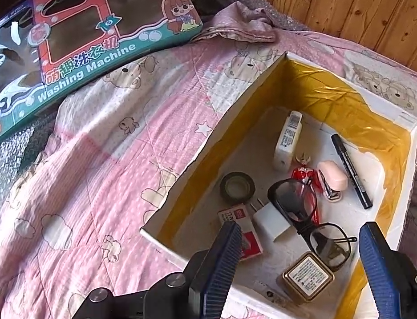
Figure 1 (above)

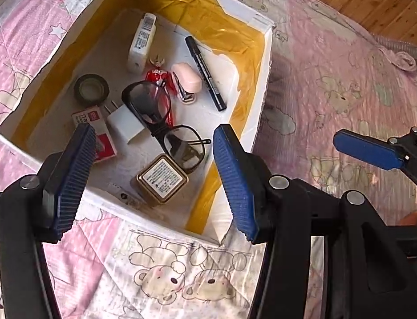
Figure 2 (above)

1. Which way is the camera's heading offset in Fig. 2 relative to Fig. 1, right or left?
Right
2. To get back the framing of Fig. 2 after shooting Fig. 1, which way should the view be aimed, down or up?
Down
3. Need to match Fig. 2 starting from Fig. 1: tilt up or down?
Down
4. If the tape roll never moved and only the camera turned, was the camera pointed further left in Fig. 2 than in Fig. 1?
No
